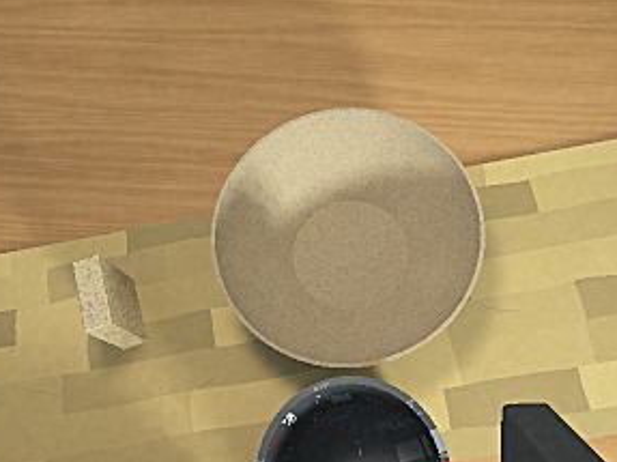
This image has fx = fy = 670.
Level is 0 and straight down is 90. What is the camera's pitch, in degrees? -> 70°
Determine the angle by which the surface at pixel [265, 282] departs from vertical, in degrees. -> 43°
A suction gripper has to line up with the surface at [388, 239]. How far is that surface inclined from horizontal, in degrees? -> 0°
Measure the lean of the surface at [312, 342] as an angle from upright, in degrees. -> 36°
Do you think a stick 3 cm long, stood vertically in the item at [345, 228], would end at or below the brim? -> yes
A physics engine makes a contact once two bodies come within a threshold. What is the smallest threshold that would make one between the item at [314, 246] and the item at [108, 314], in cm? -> 7 cm
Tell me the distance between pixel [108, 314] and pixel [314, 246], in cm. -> 16 cm
